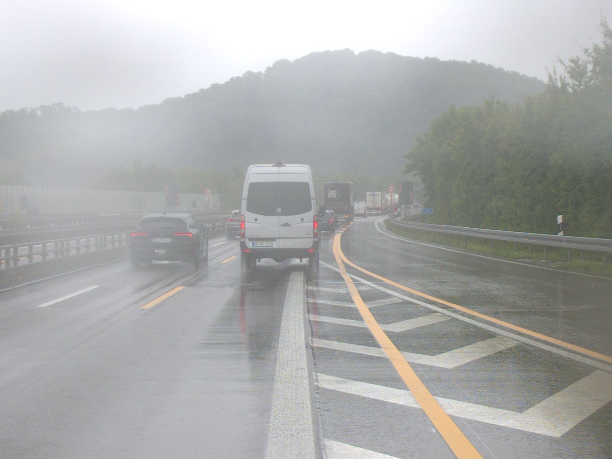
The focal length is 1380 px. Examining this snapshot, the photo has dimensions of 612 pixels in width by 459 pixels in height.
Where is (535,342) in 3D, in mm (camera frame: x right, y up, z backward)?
(2686, -1314, -16169)

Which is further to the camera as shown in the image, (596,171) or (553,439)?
(596,171)

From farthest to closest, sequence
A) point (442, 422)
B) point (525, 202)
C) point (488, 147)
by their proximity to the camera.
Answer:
point (488, 147) → point (525, 202) → point (442, 422)

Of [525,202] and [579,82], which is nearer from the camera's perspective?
[579,82]

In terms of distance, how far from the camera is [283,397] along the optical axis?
1116cm

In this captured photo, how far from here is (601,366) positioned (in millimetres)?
13437

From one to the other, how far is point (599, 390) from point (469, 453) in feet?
10.9

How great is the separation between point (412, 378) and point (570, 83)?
146 feet

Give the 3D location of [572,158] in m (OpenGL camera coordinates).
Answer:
(9.57, 2.55, -49.62)

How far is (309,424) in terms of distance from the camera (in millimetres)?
9745

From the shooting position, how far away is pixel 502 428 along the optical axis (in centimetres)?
978

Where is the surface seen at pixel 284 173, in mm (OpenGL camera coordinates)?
(-517, 1331, -33354)

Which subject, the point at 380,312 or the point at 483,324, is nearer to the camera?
the point at 483,324

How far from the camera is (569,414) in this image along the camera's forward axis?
10188mm

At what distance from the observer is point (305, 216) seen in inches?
1310

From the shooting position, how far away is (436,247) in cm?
6751

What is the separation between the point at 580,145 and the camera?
53424 mm

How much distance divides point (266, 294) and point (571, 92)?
2566 centimetres

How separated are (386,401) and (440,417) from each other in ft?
3.01

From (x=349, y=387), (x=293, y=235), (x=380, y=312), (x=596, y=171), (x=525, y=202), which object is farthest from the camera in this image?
(x=525, y=202)

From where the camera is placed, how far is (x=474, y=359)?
1414cm

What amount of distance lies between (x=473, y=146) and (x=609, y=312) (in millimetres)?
49304

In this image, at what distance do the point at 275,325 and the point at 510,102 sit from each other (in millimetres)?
45084
